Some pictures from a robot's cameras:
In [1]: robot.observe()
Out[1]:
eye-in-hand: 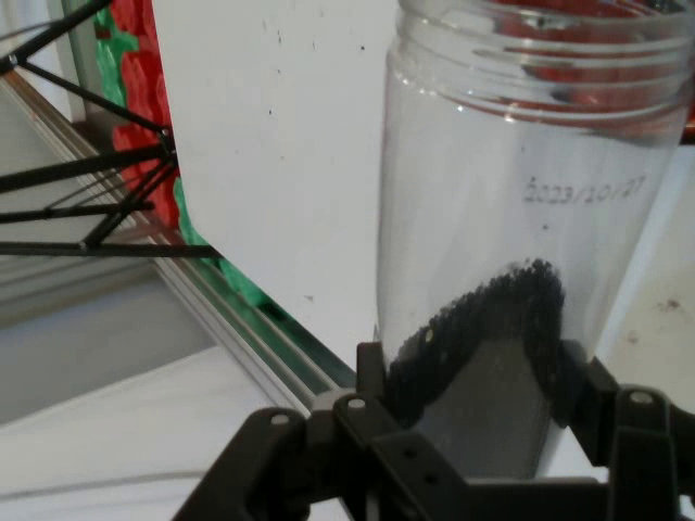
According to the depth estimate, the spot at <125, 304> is 41.2 inches from the camera.
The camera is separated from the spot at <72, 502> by 28.0 inches.
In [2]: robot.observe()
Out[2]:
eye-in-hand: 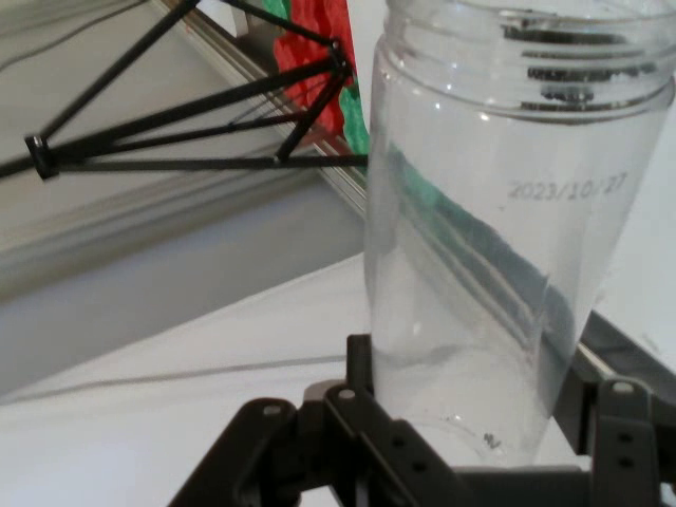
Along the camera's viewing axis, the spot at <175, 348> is 34.7 inches out.
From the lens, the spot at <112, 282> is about 40.4 inches away.
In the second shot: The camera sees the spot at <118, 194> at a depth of 44.2 inches.
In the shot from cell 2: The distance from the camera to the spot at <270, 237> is 42.2 inches.
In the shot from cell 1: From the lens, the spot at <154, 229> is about 43.9 inches away.
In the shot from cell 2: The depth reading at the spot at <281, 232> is 42.4 inches.
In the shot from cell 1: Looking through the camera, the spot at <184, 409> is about 32.7 inches away.
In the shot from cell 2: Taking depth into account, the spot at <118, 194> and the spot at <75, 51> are 46.4 inches apart.
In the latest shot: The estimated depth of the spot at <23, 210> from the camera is 48.7 inches.
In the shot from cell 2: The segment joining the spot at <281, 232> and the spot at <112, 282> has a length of 11.1 inches.
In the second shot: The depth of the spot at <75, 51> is 81.2 inches.
